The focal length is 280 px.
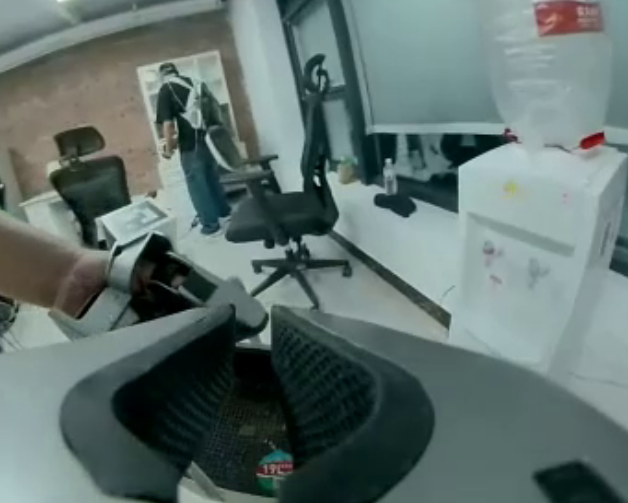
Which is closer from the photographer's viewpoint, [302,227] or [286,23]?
[302,227]

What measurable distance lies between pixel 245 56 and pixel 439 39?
2.288m

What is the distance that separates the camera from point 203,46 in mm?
2523

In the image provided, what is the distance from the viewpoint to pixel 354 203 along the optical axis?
166.6cm

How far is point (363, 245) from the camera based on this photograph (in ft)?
5.602

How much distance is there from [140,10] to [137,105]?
1129 mm

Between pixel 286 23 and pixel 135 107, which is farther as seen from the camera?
pixel 135 107

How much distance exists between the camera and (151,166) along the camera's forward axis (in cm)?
287.7

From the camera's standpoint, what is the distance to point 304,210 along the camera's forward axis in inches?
53.16

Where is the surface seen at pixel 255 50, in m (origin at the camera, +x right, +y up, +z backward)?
(-0.504, 1.928, -2.194)

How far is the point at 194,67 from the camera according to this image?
242.2cm

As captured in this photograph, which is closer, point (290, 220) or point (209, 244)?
point (290, 220)

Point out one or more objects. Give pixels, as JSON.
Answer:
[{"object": "big clear bottle", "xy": [536, 21]}]

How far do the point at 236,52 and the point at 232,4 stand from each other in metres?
0.602

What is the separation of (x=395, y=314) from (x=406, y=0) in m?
1.524

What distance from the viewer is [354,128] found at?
1.710 meters

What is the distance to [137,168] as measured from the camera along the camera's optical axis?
2817 mm

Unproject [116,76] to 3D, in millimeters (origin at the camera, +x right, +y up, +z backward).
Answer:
(-2250, 1969, -2262)
